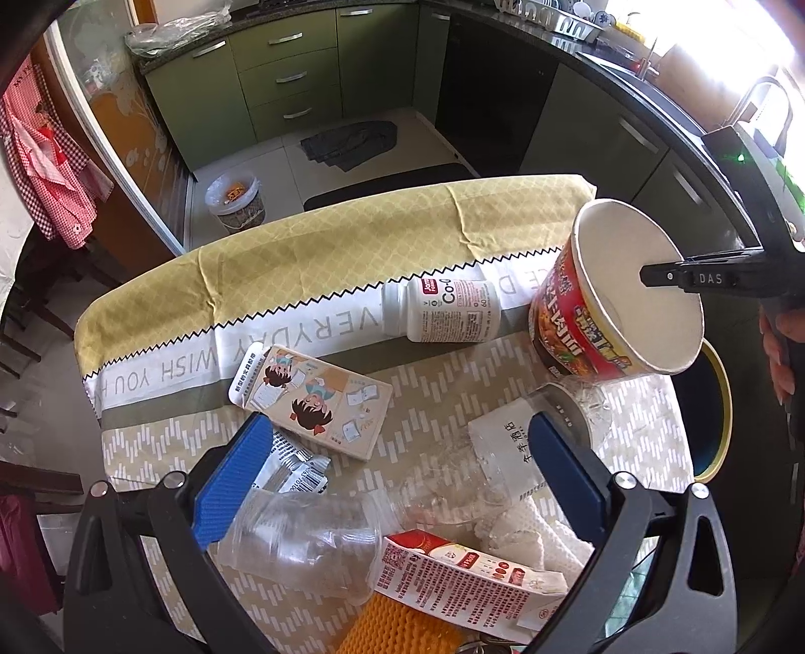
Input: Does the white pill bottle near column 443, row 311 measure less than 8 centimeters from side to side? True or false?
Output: True.
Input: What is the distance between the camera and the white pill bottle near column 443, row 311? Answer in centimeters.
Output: 20.6 centimeters.
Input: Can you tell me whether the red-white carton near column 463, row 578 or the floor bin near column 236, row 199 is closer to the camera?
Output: The red-white carton.
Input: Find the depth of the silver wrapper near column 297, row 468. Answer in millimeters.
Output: 187 millimeters.
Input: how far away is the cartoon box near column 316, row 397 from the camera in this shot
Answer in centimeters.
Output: 20.9 centimeters.
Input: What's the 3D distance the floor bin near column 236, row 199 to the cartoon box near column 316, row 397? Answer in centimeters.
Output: 117.7 centimeters.
